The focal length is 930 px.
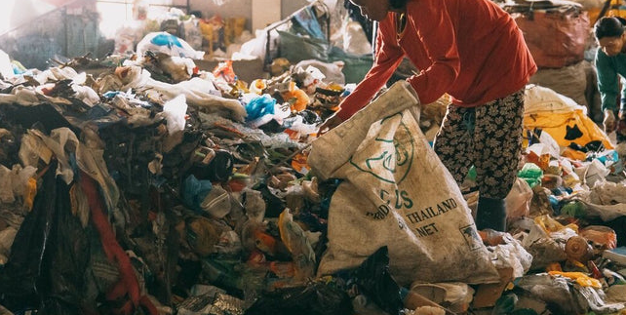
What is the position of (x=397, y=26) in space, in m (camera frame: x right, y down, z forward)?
(0.34, -0.52, 3.70)

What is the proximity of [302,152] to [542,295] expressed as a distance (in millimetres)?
1410

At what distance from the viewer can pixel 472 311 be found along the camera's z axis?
3.51m

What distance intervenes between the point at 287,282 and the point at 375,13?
42.1 inches

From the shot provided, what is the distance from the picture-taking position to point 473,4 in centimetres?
374

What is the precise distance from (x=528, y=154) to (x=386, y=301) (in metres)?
2.67

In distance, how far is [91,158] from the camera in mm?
3488

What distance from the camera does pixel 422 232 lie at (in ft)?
11.5

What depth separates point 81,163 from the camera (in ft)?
11.3

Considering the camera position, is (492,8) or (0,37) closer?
(492,8)

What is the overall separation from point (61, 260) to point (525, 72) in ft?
6.64

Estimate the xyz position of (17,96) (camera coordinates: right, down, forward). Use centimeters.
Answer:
(-120, -25, 374)

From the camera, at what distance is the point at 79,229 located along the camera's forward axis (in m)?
3.37

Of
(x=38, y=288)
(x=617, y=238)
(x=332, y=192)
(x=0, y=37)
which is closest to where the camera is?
(x=38, y=288)

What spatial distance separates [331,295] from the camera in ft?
10.4

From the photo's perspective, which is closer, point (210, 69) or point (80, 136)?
point (80, 136)

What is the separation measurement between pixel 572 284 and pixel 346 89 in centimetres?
339

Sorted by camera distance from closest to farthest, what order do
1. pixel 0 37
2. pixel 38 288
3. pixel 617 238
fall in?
pixel 38 288 < pixel 617 238 < pixel 0 37

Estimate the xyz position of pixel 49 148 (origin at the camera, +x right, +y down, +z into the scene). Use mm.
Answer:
(-994, -33, 3478)

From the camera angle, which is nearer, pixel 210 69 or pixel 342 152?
pixel 342 152

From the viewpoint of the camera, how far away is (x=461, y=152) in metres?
4.02

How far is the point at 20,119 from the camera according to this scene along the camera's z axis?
371cm

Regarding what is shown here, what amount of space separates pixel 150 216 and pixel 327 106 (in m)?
2.93
